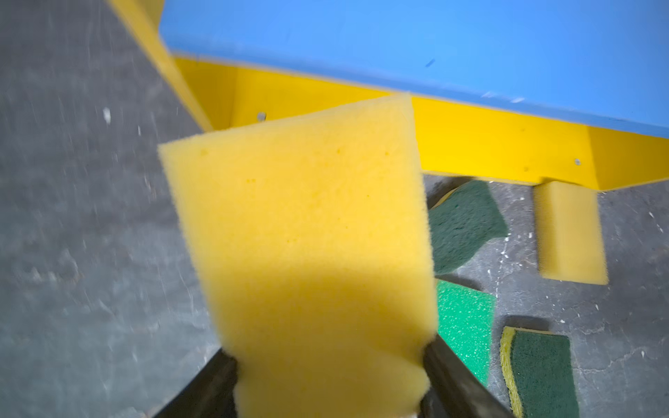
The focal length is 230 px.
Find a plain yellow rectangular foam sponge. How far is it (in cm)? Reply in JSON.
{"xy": [298, 195], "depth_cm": 6.0}
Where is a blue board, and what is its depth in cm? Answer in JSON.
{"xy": [568, 60], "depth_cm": 16.7}
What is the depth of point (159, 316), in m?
0.21
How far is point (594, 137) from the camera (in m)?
0.33
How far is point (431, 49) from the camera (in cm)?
14.7
